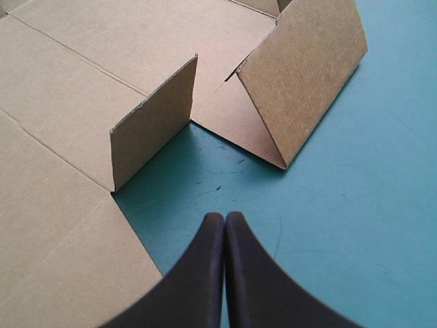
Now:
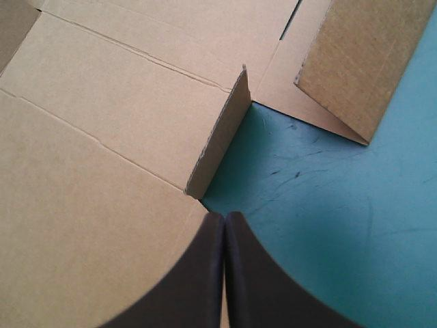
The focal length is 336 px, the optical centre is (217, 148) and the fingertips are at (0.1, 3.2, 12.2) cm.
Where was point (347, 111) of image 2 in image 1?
[274, 123]
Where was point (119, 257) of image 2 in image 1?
out of view
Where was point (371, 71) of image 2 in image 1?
[295, 101]
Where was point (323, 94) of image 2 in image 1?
[257, 95]
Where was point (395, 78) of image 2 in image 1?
[313, 120]
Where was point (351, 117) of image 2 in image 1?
[276, 131]
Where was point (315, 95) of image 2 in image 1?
[251, 92]
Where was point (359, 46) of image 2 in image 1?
[289, 74]
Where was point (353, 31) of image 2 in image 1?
[286, 59]
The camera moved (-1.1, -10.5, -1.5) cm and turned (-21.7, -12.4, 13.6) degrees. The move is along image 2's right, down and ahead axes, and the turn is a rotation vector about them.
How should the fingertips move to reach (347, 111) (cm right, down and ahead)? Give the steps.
In image 1: (274, 123)
Lens distortion: small
Corrected for the turn = (274, 123) rotated by (21.7, 12.4, -13.6) degrees = (339, -47)
Disparity in y = -47 - 111 = -158 px
Pixels from centre = -47 - 148 = -195 px
Depth = (focal length × move down - pixels from centre × move ahead) / disparity = (336 × (-10.5) - (-195) × (-1.5)) / (-158) = (-3528 - 292.5) / (-158) = -3820.5 / (-158) = 24.2 cm
Right of the camera = (x - centre x) × depth / focal length = (347 - 217) × 24.2 / 336 = 9.4 cm
Down from the camera = (y - centre y) × depth / focal length = (111 - 148) × 24.2 / 336 = -2.7 cm
From the fingertips = (right, down, depth) - fingertips = (9.4, -2.7, 24.2) - (0.1, 3.2, 12.2) = (9.3, -5.9, 12.0) cm
Would the fingertips close on that exact spot? no
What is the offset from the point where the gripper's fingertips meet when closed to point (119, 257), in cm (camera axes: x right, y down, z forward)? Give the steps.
In image 1: out of view, so can't triangulate
Estimated depth ≈ 32.0 cm
Right of the camera = (x - centre x) × depth / focal length = (119 - 217) × 32.0 / 336 = -9.3 cm
Down from the camera = (y - centre y) × depth / focal length = (257 - 148) × 32.0 / 336 = 10.4 cm
From the fingertips = (right, down, depth) - fingertips = (-9.3, 10.4, 32.0) - (0.1, 3.2, 12.2) = (-9.4, 7.2, 19.8) cm
Would the fingertips close on that exact spot? no
